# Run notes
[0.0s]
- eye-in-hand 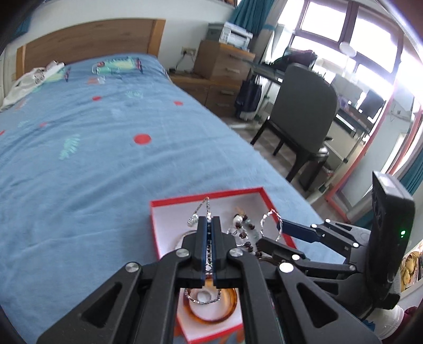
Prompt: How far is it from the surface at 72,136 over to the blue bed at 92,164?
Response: About 15.8 centimetres

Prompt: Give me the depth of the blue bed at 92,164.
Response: About 27.5 centimetres

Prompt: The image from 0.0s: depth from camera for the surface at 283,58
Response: About 93.4 centimetres

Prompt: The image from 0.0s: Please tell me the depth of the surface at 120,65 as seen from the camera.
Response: About 80.4 centimetres

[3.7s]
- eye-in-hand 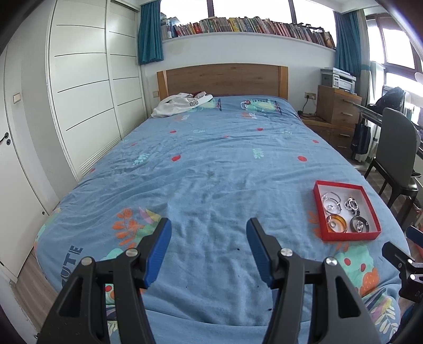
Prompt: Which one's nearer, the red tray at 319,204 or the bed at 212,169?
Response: The red tray

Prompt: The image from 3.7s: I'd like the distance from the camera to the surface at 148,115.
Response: About 202.5 centimetres

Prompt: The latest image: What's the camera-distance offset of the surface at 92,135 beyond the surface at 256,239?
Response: About 96.1 centimetres

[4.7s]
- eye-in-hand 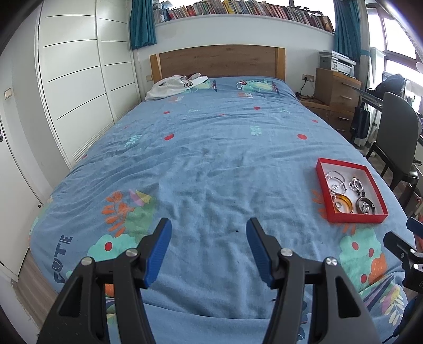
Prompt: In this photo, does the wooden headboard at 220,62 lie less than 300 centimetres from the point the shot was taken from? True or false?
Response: True

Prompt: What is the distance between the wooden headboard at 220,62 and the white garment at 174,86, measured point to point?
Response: About 63.1 centimetres

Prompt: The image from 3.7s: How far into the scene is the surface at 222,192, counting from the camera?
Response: About 48.3 centimetres

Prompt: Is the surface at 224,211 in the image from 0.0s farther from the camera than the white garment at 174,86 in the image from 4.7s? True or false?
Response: False

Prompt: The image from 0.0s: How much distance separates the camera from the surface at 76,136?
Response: About 31.4 centimetres

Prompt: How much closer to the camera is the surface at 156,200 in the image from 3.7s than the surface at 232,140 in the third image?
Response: 8.7 centimetres

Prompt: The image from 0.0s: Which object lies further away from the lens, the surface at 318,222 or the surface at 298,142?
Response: The surface at 298,142

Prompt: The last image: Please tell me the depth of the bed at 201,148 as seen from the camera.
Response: About 53.2 centimetres

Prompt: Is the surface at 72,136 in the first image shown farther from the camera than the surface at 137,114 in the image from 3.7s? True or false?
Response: False

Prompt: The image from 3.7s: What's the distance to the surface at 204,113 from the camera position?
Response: About 133.1 centimetres

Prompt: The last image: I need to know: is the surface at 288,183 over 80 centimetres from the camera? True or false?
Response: False

